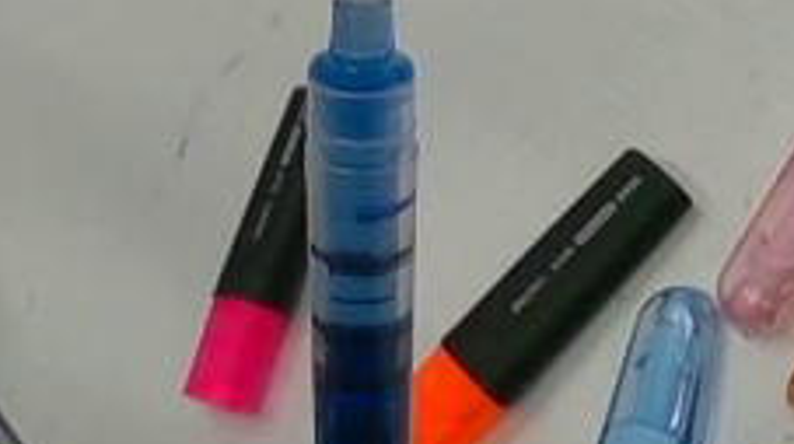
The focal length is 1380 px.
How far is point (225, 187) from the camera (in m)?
0.458
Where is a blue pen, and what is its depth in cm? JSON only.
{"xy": [362, 75], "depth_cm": 11.4}
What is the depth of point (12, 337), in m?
0.497
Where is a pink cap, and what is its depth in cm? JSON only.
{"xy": [236, 354], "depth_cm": 41.3}
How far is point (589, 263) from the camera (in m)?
0.353
